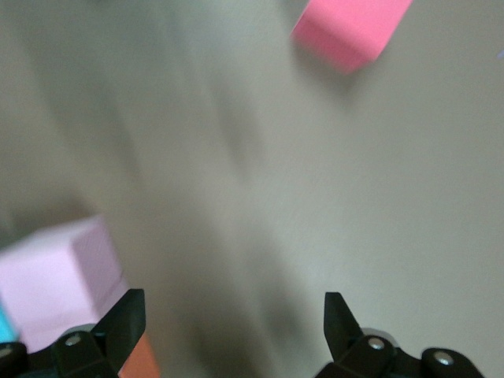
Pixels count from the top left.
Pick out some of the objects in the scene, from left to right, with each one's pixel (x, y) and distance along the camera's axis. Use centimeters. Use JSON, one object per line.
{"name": "pink block", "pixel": [55, 280], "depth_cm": 22.8}
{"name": "pink block", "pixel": [350, 35], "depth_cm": 20.4}

